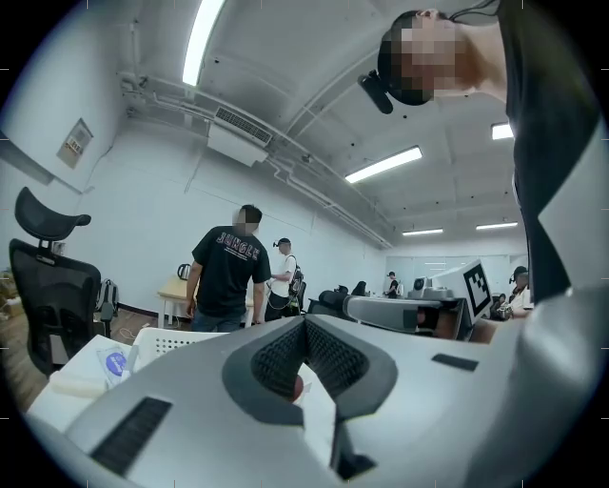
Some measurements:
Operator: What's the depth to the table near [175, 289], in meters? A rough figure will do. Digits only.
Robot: 1.1
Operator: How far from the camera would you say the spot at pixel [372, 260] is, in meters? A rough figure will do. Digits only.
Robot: 5.2
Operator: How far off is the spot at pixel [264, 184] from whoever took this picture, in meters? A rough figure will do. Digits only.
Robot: 2.8
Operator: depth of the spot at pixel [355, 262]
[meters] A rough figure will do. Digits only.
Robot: 4.5
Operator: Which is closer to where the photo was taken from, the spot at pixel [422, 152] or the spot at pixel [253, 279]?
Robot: spot at pixel [253, 279]
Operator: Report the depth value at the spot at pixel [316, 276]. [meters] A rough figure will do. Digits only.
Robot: 3.5
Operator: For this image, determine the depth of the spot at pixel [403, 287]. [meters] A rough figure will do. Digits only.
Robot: 4.4
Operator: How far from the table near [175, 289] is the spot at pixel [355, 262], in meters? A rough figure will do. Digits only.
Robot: 4.5
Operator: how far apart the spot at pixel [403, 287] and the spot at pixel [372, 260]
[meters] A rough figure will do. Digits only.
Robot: 1.5
